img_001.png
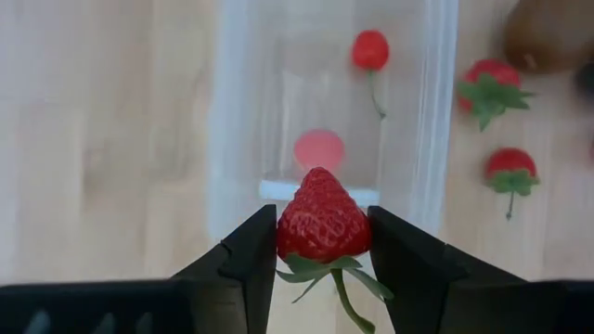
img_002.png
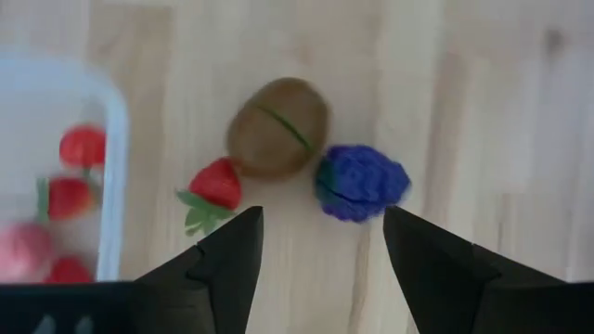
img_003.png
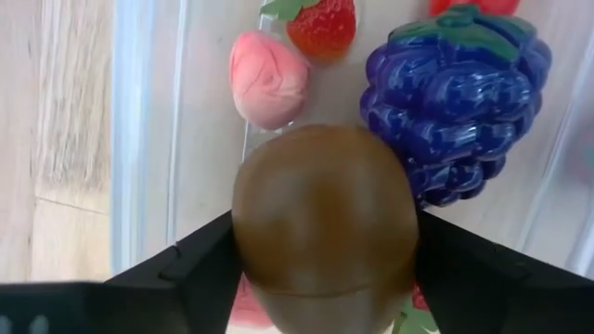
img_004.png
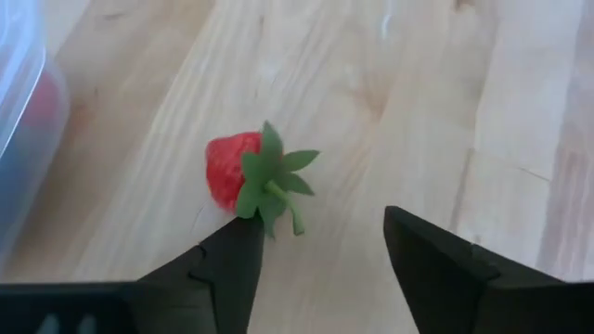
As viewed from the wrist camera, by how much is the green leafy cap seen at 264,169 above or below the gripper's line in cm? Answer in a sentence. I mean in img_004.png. Go 1.8 centimeters up.
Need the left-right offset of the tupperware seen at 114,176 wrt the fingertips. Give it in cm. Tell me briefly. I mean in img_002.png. Best guess: 12.7 centimeters left.
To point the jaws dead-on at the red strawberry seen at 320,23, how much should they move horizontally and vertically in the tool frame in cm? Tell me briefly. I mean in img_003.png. About 0.3 centimeters left and 6.6 centimeters up.
